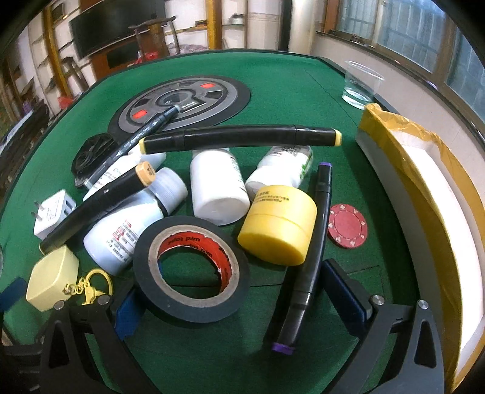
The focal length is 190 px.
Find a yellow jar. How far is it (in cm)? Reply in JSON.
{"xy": [280, 224], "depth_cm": 9.1}
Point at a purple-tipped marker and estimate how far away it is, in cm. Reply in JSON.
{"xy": [309, 264], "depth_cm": 10.0}
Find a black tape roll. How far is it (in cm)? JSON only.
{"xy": [192, 268], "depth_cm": 11.4}
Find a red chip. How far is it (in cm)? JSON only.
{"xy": [348, 226], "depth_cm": 12.7}
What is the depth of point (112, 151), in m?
0.152
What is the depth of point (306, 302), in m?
0.088
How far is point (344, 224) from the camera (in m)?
0.127
